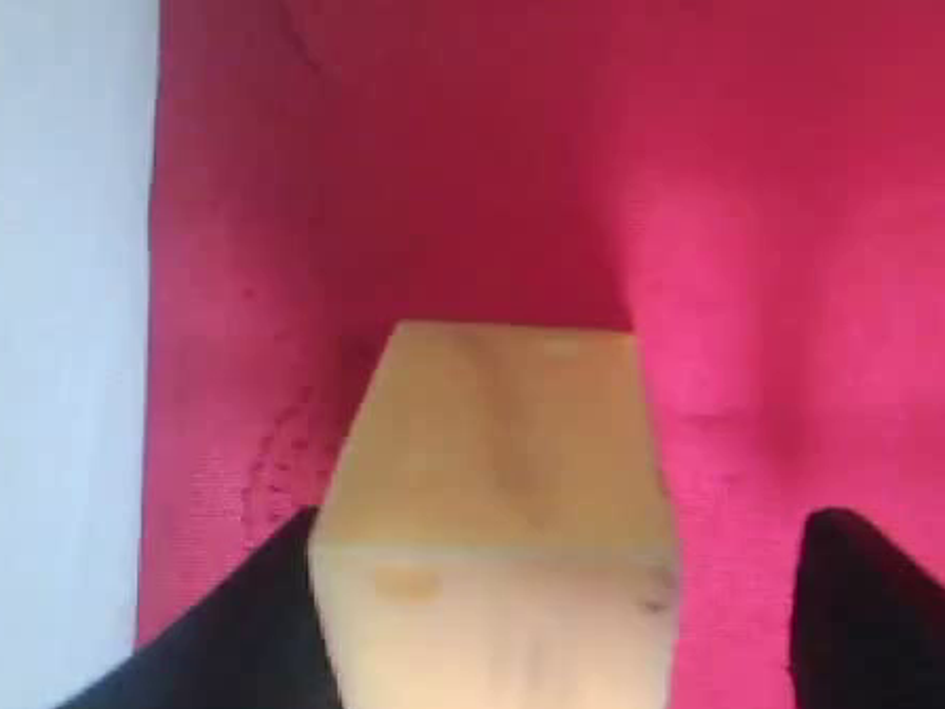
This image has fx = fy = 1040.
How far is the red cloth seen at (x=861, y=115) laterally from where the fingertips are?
3.7 cm right
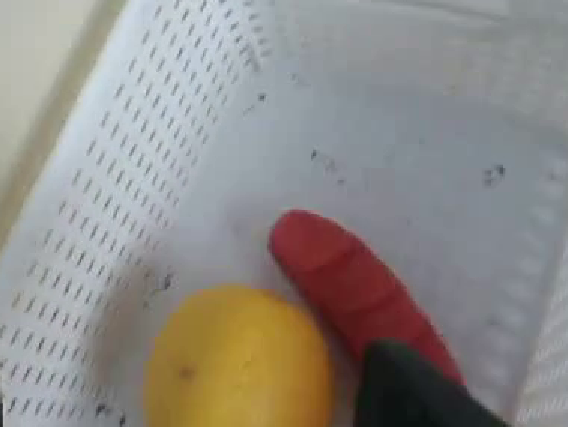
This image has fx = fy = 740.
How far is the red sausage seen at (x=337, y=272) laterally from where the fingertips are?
5.1 cm right
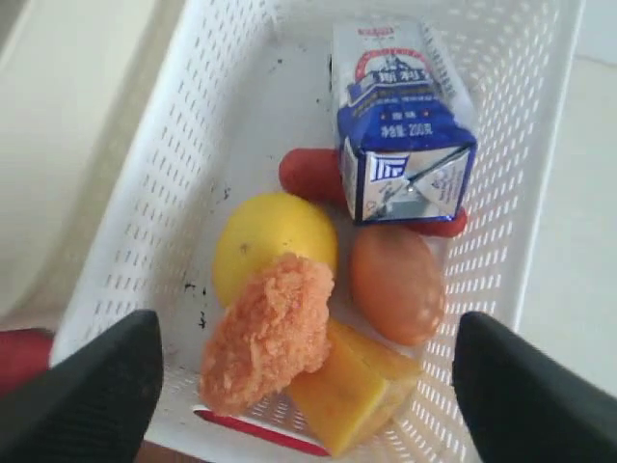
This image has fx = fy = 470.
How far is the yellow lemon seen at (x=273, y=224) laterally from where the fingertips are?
1.4 cm left
